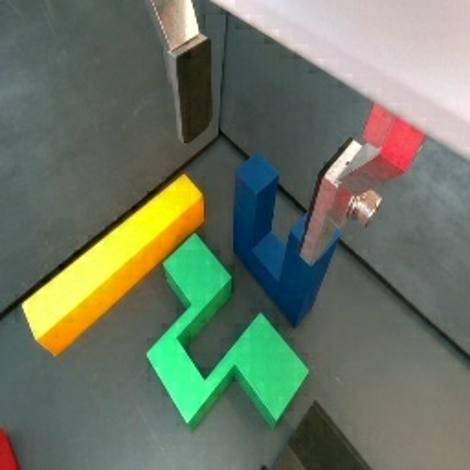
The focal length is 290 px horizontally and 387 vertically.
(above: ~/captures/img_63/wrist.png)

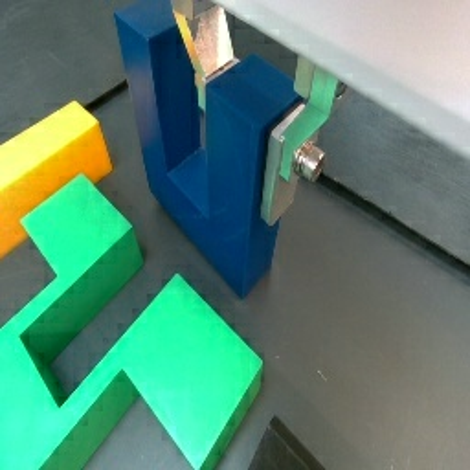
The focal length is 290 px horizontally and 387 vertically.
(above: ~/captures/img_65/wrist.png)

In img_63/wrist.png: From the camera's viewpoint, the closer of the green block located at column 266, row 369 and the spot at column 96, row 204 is the green block located at column 266, row 369.
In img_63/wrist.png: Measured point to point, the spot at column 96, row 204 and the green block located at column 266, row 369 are 0.25 m apart.
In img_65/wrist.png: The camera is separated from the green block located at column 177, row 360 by 0.14 m.
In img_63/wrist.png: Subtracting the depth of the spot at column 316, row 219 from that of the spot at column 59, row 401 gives 0.15 m.
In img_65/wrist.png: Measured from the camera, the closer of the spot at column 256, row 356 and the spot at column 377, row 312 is the spot at column 256, row 356.
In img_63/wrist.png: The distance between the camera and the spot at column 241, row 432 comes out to 0.26 m.
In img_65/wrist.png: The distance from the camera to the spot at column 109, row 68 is 0.30 m.
